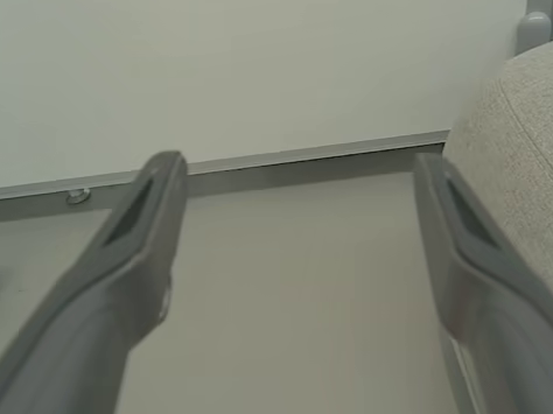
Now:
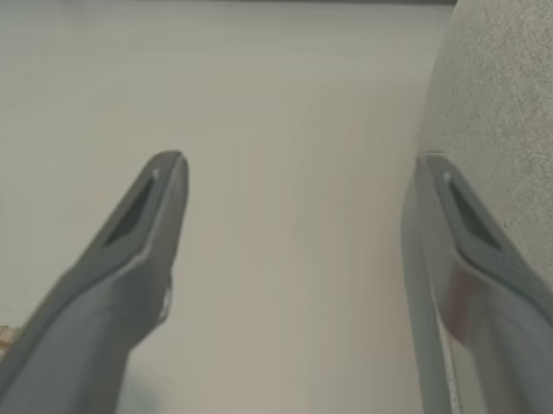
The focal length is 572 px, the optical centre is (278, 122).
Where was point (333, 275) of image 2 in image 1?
[395, 387]
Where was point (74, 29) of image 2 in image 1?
hidden
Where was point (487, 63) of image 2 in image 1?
hidden
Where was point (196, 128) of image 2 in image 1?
[271, 288]
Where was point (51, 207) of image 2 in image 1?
[170, 362]
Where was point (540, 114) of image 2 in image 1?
hidden
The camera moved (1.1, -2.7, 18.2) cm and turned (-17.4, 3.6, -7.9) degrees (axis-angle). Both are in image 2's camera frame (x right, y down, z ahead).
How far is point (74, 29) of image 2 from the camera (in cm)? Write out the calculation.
Match in image 1: hidden, so can't triangulate
Estimated depth: about 63.4 cm
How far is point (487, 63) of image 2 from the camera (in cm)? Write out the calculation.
Match in image 1: hidden, so can't triangulate
Estimated depth: about 25.2 cm
